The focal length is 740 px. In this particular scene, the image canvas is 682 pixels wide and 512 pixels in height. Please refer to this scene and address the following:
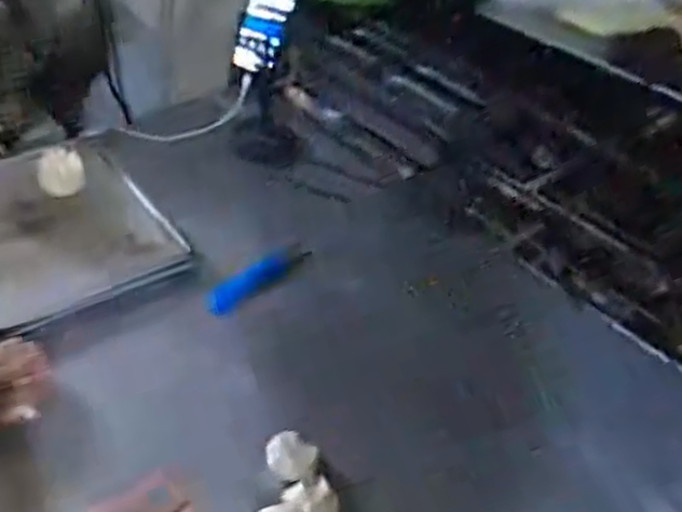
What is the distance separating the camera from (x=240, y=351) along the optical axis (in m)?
1.05

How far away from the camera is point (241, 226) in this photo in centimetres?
122.5

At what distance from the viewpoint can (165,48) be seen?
142.7 cm

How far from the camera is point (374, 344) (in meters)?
1.02

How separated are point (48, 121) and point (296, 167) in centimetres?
42.1

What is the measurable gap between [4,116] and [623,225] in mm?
966

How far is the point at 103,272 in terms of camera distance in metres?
1.06

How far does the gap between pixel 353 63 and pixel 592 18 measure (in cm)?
45.2

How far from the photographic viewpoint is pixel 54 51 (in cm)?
125.6

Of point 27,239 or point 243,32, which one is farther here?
point 243,32

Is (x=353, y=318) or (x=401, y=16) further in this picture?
(x=401, y=16)

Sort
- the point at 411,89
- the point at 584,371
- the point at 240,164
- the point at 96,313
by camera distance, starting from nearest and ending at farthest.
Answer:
1. the point at 584,371
2. the point at 96,313
3. the point at 240,164
4. the point at 411,89

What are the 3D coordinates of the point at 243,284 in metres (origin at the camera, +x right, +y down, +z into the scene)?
(-0.139, 0.041, 1.038)

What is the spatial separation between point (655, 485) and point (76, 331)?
2.556 ft

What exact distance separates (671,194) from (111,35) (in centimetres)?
101.0

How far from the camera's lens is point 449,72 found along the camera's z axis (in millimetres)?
1282

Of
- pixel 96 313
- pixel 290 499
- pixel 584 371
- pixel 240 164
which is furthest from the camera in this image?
pixel 240 164

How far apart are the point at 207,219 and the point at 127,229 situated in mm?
202

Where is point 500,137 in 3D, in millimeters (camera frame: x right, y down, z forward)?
(248, -186, 1281)

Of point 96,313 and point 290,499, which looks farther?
point 96,313

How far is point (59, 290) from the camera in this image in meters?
1.05

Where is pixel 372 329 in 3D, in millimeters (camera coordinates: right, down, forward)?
(40, 102, 1020)

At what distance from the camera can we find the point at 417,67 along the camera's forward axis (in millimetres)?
1310
